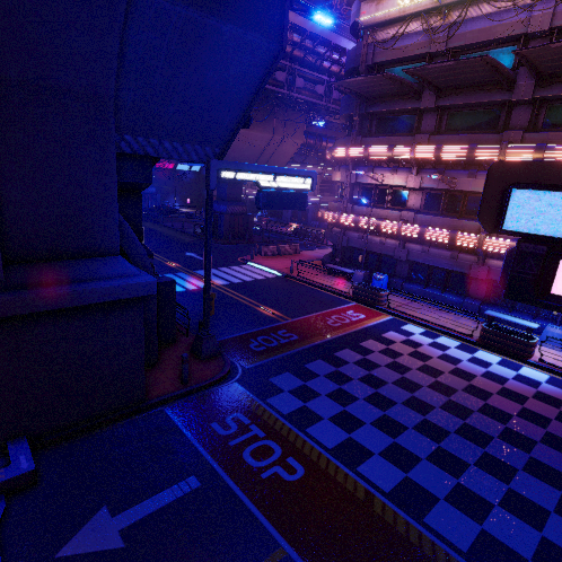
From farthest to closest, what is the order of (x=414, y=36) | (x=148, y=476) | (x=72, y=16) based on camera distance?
(x=414, y=36)
(x=148, y=476)
(x=72, y=16)

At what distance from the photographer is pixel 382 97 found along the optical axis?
24.0 meters

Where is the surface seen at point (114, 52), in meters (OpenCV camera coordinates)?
(-3.72, -5.09, 8.05)

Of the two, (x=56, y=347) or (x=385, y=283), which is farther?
(x=385, y=283)

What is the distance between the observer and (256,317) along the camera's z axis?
18741mm

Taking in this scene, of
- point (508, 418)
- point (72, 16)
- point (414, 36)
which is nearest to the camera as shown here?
point (72, 16)

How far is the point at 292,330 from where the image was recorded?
17.6 metres

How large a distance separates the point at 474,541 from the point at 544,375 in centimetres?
1047

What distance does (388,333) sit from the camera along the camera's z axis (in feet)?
59.8

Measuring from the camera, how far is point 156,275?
587 inches

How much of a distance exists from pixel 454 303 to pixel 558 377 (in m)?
7.64

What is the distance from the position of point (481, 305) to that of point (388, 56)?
1674 cm

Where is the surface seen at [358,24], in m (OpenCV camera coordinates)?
(5.41, -18.03, 25.57)

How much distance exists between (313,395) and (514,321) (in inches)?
509

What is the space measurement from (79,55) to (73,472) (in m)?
9.37

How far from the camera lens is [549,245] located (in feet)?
13.8

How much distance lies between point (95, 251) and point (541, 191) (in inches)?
365

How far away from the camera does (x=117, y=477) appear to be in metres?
8.38

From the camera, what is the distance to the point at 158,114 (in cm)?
1128

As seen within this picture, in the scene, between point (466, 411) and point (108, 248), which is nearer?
point (108, 248)

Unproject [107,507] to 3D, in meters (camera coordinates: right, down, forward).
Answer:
(-3.70, 4.83, 7.64)

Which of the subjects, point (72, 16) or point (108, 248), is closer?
point (72, 16)

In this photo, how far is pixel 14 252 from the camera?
8092 millimetres
